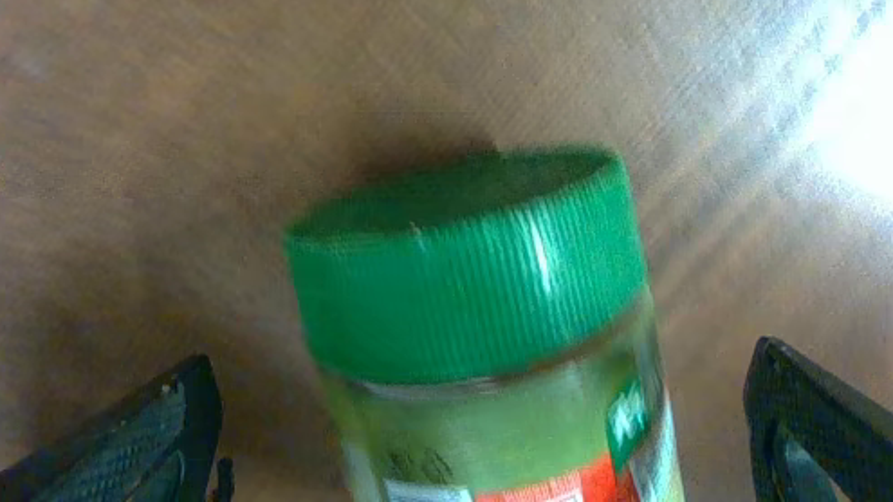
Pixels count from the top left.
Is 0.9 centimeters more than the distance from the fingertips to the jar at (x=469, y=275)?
no
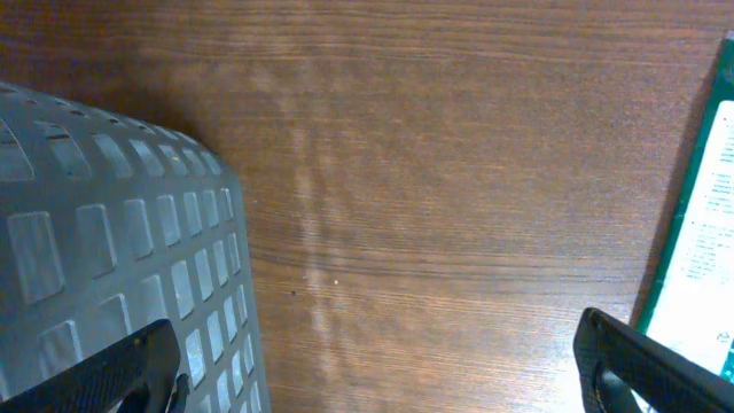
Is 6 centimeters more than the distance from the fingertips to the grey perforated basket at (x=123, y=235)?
no
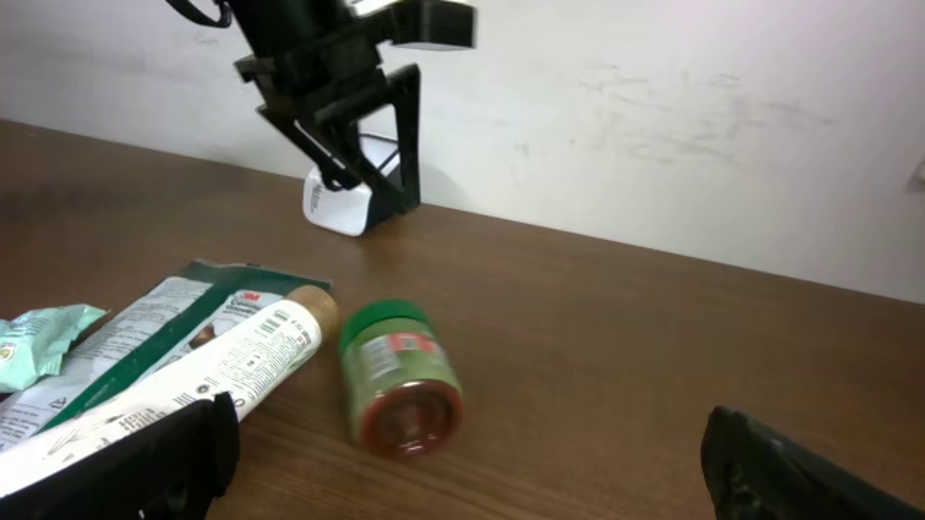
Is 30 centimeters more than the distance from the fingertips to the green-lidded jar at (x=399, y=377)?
yes
